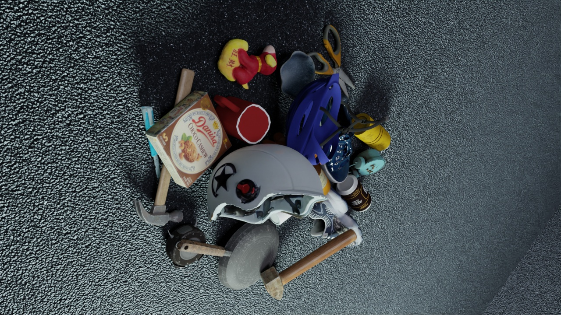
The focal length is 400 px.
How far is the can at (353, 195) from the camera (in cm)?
123.5
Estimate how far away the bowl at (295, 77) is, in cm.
95.6
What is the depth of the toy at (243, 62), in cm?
87.2
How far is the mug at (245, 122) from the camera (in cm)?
86.7
